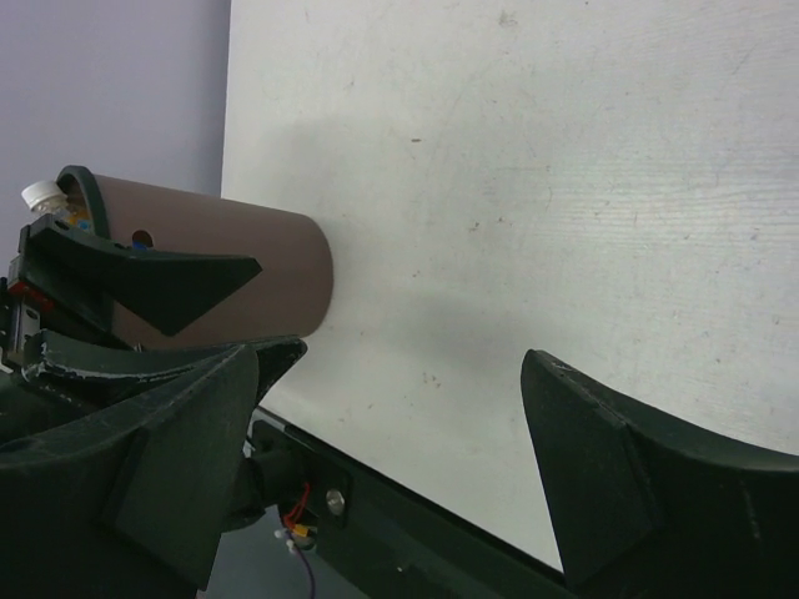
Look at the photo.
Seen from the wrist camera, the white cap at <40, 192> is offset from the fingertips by 32.1 cm to the left.
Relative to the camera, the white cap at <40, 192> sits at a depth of 44.2 cm.
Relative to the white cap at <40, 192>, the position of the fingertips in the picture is lower.
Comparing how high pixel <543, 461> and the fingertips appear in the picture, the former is lower.
